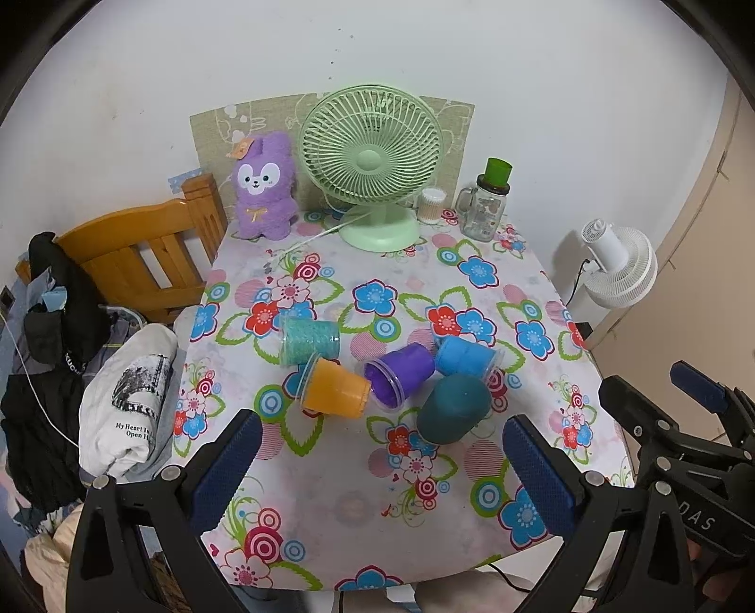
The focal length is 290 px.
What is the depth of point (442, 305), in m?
0.495
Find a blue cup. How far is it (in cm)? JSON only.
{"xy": [465, 356], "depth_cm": 36.9}
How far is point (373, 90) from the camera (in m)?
0.288
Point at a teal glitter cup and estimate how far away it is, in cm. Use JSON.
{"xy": [309, 340], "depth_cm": 37.1}
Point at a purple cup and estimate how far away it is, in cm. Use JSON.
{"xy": [399, 373], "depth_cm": 33.6}
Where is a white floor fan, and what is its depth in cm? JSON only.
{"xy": [618, 269], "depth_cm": 63.7}
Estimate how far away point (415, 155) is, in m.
0.362
